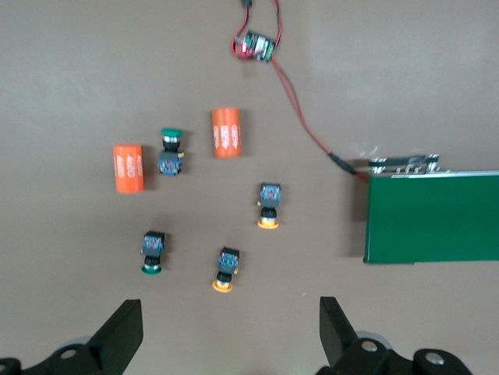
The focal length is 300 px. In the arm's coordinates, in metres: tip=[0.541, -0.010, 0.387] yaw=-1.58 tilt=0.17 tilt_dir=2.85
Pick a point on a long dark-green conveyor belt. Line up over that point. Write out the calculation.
Long dark-green conveyor belt: at (433, 217)
Going straight down, the gripper lands at: (256, 169)
Offset right in the picture ≈ 0.287 m
Offset up in the picture ≈ -0.069 m
Picture right, in the arm's axes = (cos(yaw), sin(yaw)) = (cos(-1.58), sin(-1.58)) = (-0.009, -1.000)
Picture up, in the arm's axes = (-sin(yaw), cos(yaw)) = (1.000, -0.009)
Move = offset right × picture right + offset up × picture up = 0.287 × (-0.009, -1.000) + (-0.069) × (1.000, -0.009) = (-0.072, -0.286) m
New position = tip + move = (0.541, -0.010) + (-0.072, -0.286) = (0.469, -0.296) m
Length of the move = √((-0.072)² + (-0.286)²) = 0.295 m
Lined up before the move (within 0.02 m)? 0.295 ≥ 0.02, so no
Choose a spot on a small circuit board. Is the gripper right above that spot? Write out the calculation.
Small circuit board: at (256, 44)
Going straight down, the gripper lands at: (256, 169)
Offset right in the picture ≈ 0.004 m
Offset up in the picture ≈ 0.207 m
Picture right, in the arm's axes = (cos(yaw), sin(yaw)) = (cos(-1.58), sin(-1.58)) = (-0.009, -1.000)
Picture up, in the arm's axes = (-sin(yaw), cos(yaw)) = (1.000, -0.009)
Move = offset right × picture right + offset up × picture up = 0.004 × (-0.009, -1.000) + 0.207 × (1.000, -0.009) = (0.207, -0.006) m
New position = tip + move = (0.541, -0.010) + (0.207, -0.006) = (0.748, -0.016) m
Length of the move = √(0.207² + (-0.006)²) = 0.207 m
Lined up (within 0.02 m)? 0.207 ≥ 0.02, so no
